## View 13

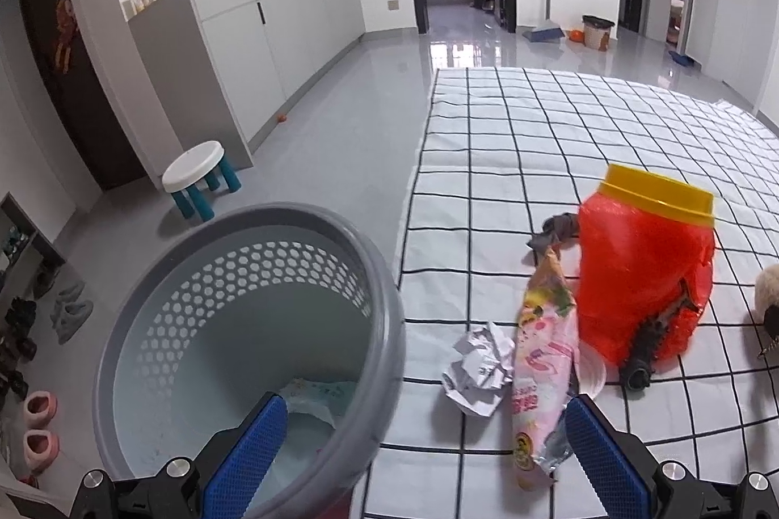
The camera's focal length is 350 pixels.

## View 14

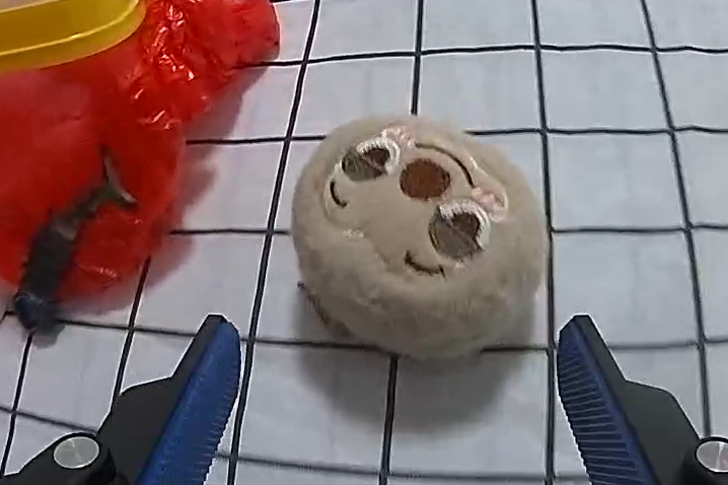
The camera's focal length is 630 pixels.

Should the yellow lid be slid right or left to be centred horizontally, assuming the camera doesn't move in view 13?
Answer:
Left.
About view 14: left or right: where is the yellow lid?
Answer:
Left.
